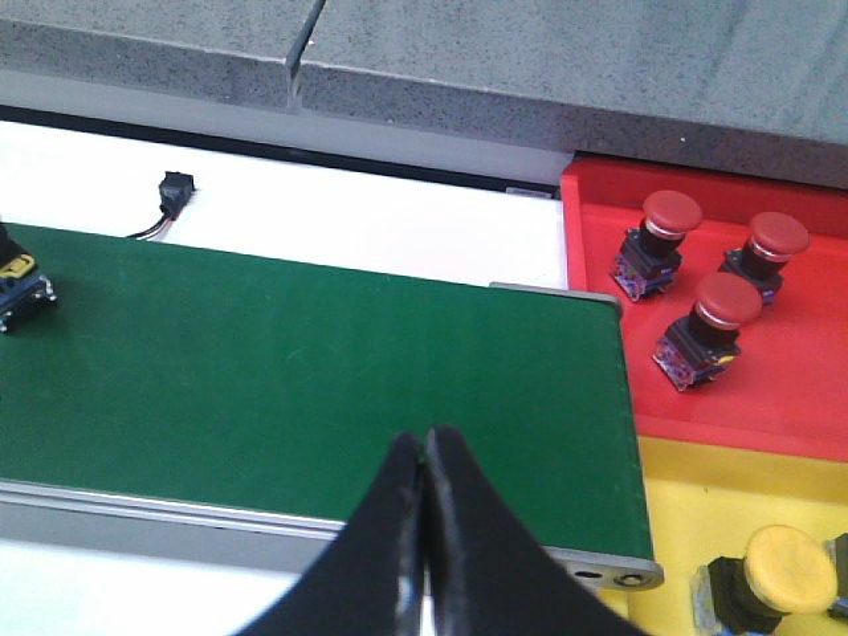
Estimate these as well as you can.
Input: Right or left? Which way must the red button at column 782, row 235 be moved for it to appear horizontally centred in the photo?
Output: left
Input: Straight-line check: does the red tray at column 778, row 400 lie more than 20 centimeters from the fingertips? Reply YES or NO.
Output: YES
Input: Is the red button located up or down from the red tray at column 778, row 400, as seen in the picture?
Output: up
Input: fingertips short of the red button after moving the gripper 25 centimeters forward? Reply YES or NO.
Output: YES
